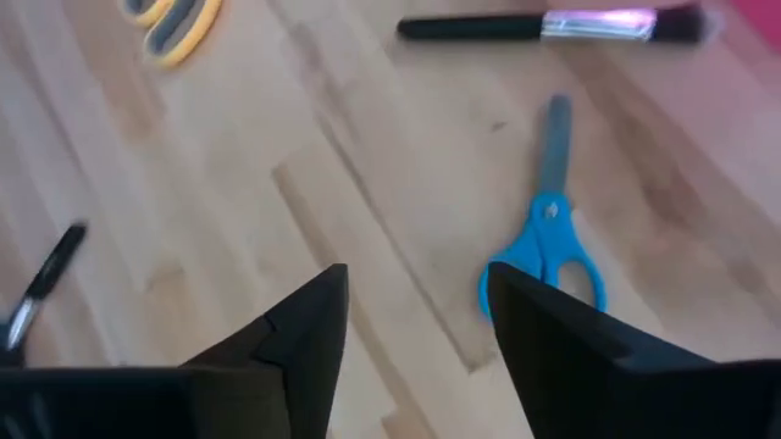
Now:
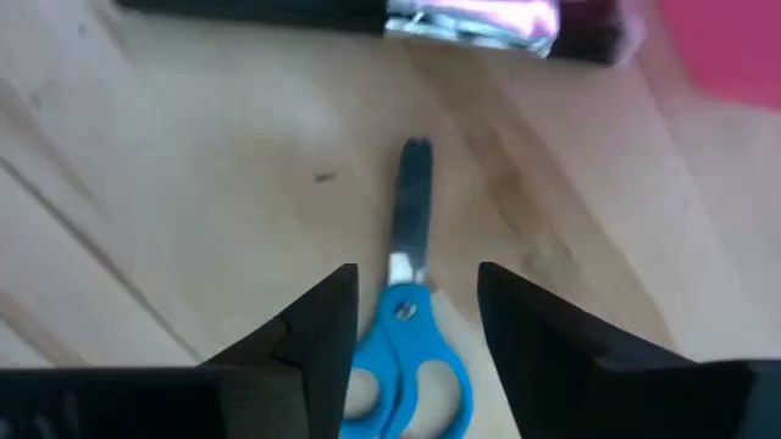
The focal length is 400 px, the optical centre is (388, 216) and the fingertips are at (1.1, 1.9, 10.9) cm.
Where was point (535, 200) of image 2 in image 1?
[651, 142]
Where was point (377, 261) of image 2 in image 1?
[530, 184]
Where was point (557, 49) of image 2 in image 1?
[657, 34]
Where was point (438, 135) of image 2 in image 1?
[574, 95]
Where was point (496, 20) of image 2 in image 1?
[612, 21]
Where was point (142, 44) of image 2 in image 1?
[403, 58]
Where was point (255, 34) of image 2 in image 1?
[465, 48]
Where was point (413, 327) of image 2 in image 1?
[556, 228]
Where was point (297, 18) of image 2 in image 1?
[491, 34]
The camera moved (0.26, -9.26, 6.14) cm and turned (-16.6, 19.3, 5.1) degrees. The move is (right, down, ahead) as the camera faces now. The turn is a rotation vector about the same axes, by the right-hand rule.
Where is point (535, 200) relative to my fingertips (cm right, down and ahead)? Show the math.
In image 1: (651, 142)
Lens distortion: small
Without the rotation = (651, 142) rotated by (16.6, -19.3, -5.1) degrees = (492, 15)
Disparity in y = 15 - 200 = -185 px
Pixels from centre = 15 - 216 = -201 px
Depth = (focal length × move down - pixels from centre × move ahead) / disparity = (400 × (-9.26) - (-201) × 6.14) / (-185) = (-3704 - (-1234.14)) / (-185) = -2469.86 / (-185) = 13.4 cm
Right of the camera = (x - centre x) × depth / focal length = (535 - 388) × 13.4 / 400 = 4.9 cm
Down from the camera = (y - centre y) × depth / focal length = (200 - 216) × 13.4 / 400 = -0.5 cm
From the fingertips = (right, down, depth) - fingertips = (4.9, -0.5, 13.4) - (1.1, 1.9, 10.9) = (3.8, -2.4, 2.5) cm
Would the fingertips close on that exact spot? no
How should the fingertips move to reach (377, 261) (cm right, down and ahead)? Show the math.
In image 1: (530, 184)
Lens distortion: small
Without the rotation = (530, 184) rotated by (16.6, -19.3, -5.1) degrees = (385, 59)
Disparity in y = 59 - 261 = -202 px
Pixels from centre = 59 - 216 = -157 px
Depth = (focal length × move down - pixels from centre × move ahead) / disparity = (400 × (-9.26) - (-157) × 6.14) / (-202) = (-3704 - (-963.98)) / (-202) = -2740.02 / (-202) = 13.6 cm
Right of the camera = (x - centre x) × depth / focal length = (377 - 388) × 13.6 / 400 = -0.4 cm
Down from the camera = (y - centre y) × depth / focal length = (261 - 216) × 13.6 / 400 = 1.5 cm
From the fingertips = (right, down, depth) - fingertips = (-0.4, 1.5, 13.6) - (1.1, 1.9, 10.9) = (-1.5, -0.4, 2.7) cm
Would the fingertips close on that exact spot? no
